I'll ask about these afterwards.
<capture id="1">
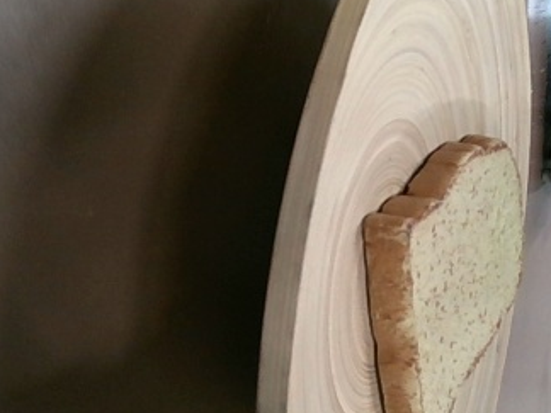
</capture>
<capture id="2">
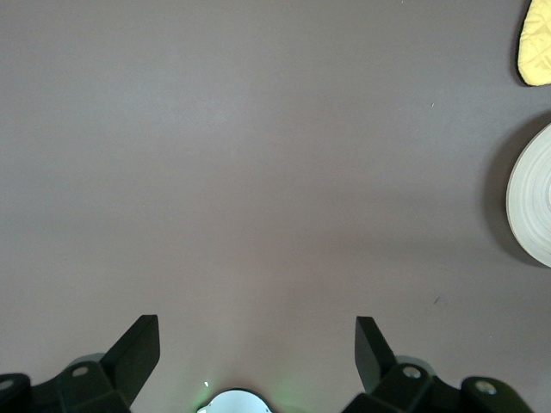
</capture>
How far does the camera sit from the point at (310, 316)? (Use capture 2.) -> 27.0 inches
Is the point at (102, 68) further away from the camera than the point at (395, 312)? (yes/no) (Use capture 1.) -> No
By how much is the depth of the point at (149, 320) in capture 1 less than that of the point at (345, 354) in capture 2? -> 20.0 inches
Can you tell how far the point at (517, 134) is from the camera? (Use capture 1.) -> 13.7 inches
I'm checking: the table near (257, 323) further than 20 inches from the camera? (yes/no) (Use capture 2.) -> Yes
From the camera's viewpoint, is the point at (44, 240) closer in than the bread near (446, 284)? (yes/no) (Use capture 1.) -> Yes
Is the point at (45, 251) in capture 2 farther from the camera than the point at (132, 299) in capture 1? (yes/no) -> Yes
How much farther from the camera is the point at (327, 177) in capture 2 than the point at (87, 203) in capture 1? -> 18.0 inches
